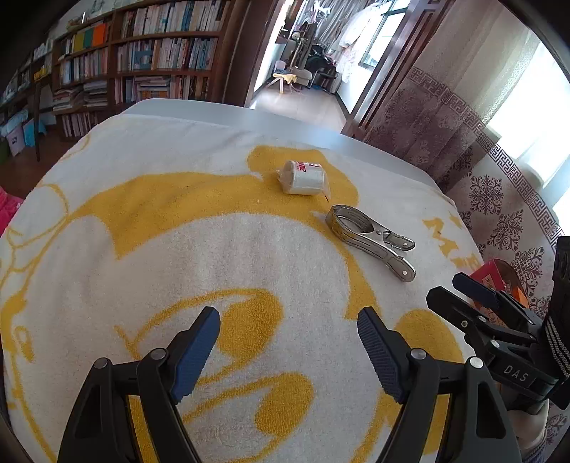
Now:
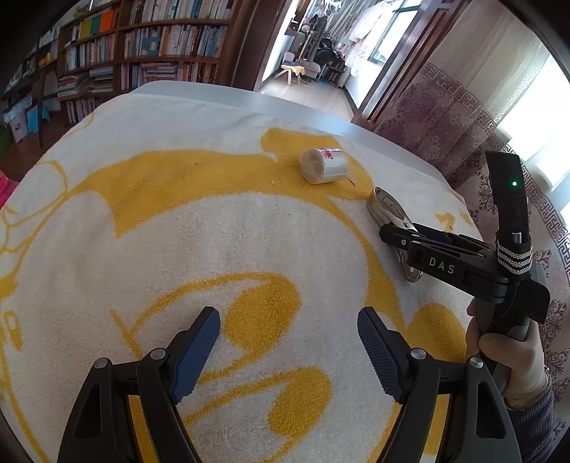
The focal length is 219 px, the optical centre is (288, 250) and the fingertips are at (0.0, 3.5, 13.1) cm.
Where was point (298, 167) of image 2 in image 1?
[282, 184]
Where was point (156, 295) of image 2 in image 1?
[154, 311]
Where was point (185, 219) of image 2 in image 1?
[178, 241]
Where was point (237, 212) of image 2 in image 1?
[224, 233]
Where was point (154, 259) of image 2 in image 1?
[152, 279]
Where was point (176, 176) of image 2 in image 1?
[168, 200]
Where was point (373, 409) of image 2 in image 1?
[355, 411]
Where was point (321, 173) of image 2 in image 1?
[290, 184]
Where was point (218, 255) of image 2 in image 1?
[208, 273]
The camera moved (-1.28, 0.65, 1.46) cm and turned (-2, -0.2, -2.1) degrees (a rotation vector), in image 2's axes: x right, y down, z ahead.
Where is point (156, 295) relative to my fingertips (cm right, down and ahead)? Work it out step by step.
Match in image 1: (154, 311)
Lens distortion: too large to triangulate
Depth by eye ≈ 11.2 cm
Right of the camera ≈ -7.9 cm
Down from the camera ≈ 2.7 cm
From the fingertips = (right, down, depth) − fingertips = (-7.9, 2.7, 11.2) − (0.0, 3.5, 13.1) = (-7.9, -0.8, -1.9) cm
If I closed now, would that point be between the fingertips? no
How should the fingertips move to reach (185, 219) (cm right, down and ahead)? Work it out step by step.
Match in image 1: (178, 241)
Lens distortion: too large to triangulate
Depth by eye ≈ 14.8 cm
Right of the camera ≈ -7.6 cm
Down from the camera ≈ -2.3 cm
From the fingertips = (right, down, depth) − fingertips = (-7.6, -2.3, 14.8) − (0.0, 3.5, 13.1) = (-7.6, -5.8, 1.7) cm
If I closed now, would that point be between the fingertips? no
